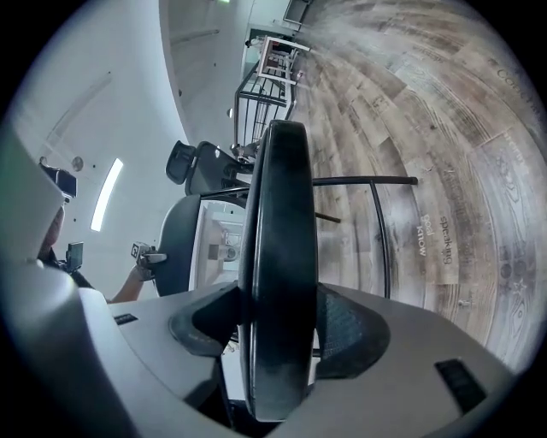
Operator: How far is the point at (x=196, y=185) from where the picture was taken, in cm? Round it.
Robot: 89cm
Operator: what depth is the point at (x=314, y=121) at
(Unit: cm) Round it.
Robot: 95cm
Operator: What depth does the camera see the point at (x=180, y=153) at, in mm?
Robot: 822mm
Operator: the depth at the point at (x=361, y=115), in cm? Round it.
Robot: 45cm
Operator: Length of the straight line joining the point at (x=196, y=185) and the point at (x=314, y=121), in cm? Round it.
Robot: 112cm
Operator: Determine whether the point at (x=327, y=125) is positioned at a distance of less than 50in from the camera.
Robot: yes
